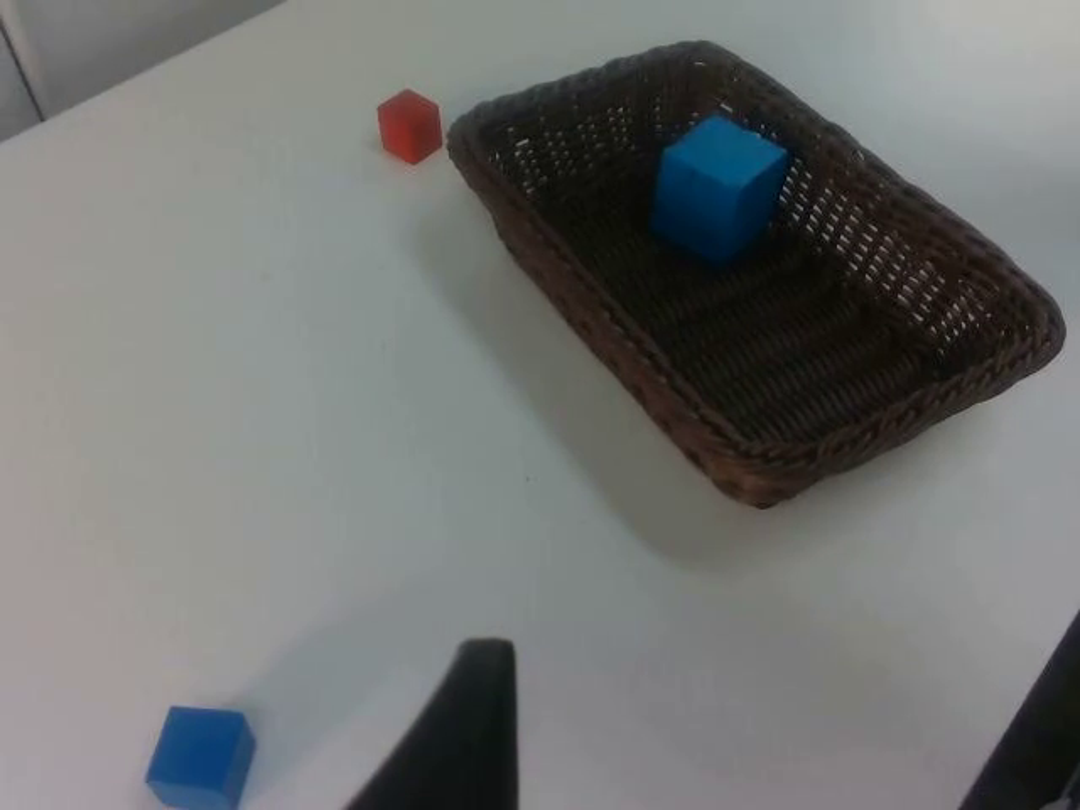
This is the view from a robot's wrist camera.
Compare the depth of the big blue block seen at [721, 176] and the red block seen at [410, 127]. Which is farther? the red block
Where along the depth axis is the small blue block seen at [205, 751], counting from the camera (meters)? 0.380 meters
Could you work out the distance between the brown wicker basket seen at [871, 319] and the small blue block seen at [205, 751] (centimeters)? 38.2 centimeters
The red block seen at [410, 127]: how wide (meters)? 0.038 meters
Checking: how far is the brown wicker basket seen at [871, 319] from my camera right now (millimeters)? 548 millimeters
